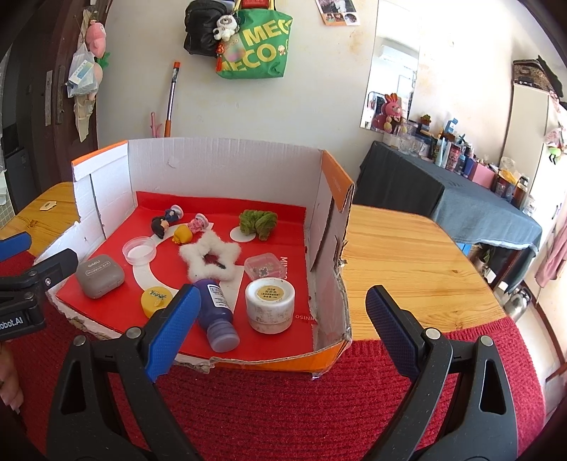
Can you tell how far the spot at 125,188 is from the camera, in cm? 25.6 cm
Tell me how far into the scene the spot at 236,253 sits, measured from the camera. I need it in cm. 21.8 cm
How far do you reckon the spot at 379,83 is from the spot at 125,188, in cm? 124.5 cm
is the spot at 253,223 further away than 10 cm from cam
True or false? true
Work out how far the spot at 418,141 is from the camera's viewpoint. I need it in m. 0.915 m
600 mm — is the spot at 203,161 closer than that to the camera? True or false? true
